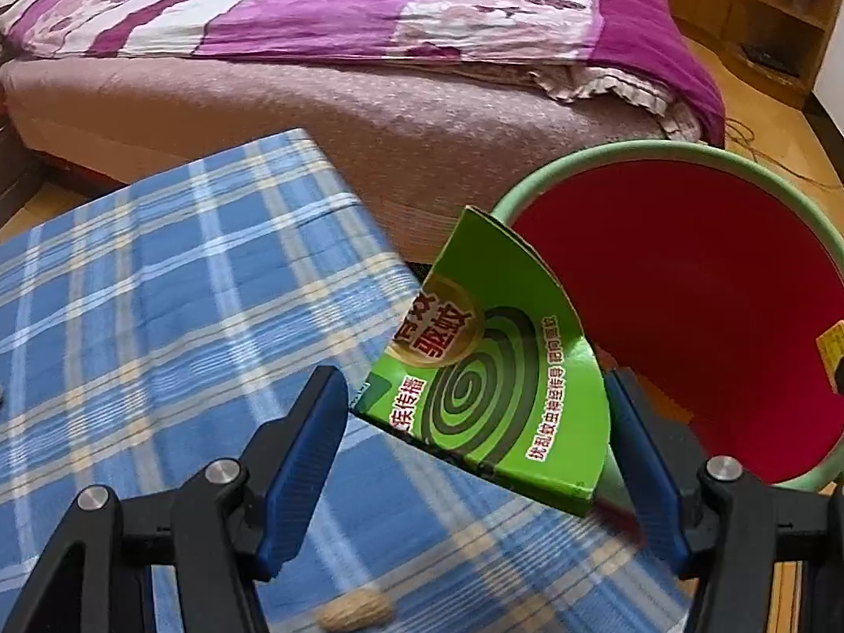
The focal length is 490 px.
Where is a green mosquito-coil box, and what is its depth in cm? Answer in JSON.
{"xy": [494, 383], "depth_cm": 11.6}
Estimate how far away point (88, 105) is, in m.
0.802
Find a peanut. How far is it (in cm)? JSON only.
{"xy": [356, 612], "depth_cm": 13.1}
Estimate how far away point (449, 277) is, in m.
0.123
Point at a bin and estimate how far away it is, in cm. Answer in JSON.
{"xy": [643, 151], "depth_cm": 30.9}
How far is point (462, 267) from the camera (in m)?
0.121
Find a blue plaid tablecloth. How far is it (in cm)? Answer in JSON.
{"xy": [131, 297], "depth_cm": 23.2}
